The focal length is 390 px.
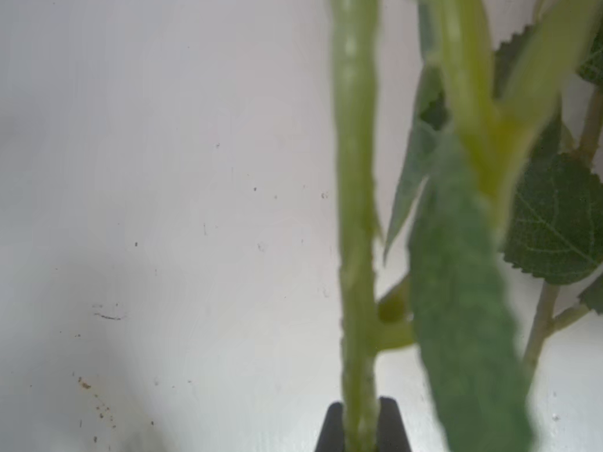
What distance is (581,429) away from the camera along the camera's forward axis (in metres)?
0.118

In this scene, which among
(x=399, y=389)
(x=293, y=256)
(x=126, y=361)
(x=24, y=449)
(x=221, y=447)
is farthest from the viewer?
(x=24, y=449)

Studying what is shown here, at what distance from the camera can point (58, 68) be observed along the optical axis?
26.7 centimetres

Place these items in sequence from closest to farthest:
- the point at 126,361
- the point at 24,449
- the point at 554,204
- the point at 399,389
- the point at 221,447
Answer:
the point at 554,204 < the point at 399,389 < the point at 221,447 < the point at 126,361 < the point at 24,449

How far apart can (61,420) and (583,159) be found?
32.5cm

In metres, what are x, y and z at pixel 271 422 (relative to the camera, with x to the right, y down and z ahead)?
(-0.012, 0.081, 0.181)

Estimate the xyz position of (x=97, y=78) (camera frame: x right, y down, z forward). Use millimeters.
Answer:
(-126, -87, 244)

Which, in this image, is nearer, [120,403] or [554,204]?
[554,204]

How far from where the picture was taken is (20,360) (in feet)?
1.011

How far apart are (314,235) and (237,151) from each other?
56 millimetres

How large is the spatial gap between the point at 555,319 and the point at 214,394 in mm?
154

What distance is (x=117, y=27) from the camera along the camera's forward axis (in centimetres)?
23.2

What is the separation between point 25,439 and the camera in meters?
0.307

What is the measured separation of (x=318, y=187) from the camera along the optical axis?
0.533 feet

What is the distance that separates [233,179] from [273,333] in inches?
2.73

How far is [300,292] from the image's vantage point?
0.170 metres

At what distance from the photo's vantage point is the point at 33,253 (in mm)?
293

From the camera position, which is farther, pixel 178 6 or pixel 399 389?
pixel 178 6

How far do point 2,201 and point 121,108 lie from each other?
0.519ft

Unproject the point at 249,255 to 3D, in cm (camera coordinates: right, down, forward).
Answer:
(-2.3, 1.2, 18.4)

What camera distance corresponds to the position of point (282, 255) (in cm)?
17.4

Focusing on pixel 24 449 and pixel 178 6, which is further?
pixel 24 449

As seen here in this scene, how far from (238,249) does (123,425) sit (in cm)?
13.2
